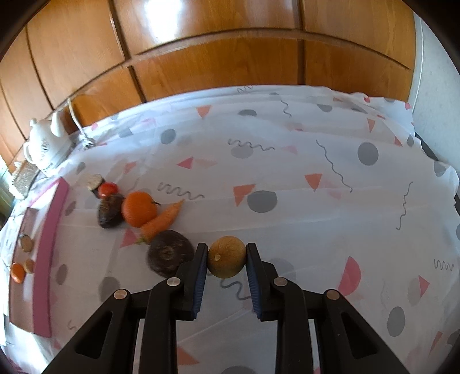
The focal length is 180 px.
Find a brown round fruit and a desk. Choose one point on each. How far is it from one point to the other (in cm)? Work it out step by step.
Brown round fruit: at (227, 260), depth ≈ 10.4 cm
Desk: at (301, 207), depth ≈ 16.5 cm
Gap in the image plane ≈ 8.1 cm
Depth gap = 16.5 - 10.4 = 6.1 cm
Straight-line distance = sqrt(gap in the image plane^2 + depth gap^2) = sqrt(8.1^2 + 6.1^2) = 10.1 cm
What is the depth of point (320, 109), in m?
0.230
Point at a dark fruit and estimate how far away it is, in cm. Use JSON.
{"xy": [169, 254], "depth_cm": 13.5}
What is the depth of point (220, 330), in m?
0.109
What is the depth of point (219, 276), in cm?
10.9
